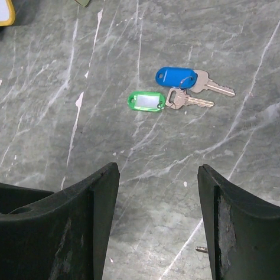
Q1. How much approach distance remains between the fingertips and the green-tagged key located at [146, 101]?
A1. 4.8 in

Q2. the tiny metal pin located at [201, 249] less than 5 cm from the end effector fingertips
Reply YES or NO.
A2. NO

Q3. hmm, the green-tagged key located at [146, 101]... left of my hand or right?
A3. Left

